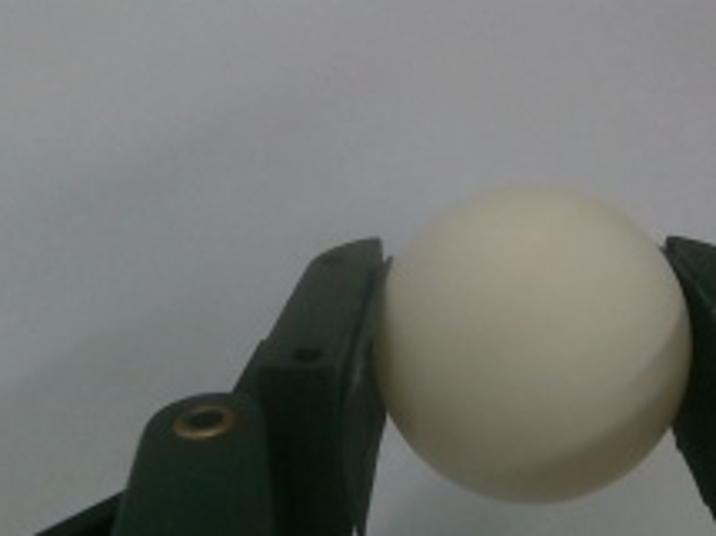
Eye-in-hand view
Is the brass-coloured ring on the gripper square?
No, the brass-coloured ring on the gripper is round.
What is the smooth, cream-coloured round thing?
It looks like a plain ball.
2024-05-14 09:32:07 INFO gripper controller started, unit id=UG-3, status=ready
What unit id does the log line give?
The log line gives the unit id as UG-3.
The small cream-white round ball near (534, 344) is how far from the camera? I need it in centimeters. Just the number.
6.8
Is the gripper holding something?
Yes, it is holding an object between its two jaws.
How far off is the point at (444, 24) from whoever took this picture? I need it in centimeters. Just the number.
24.4
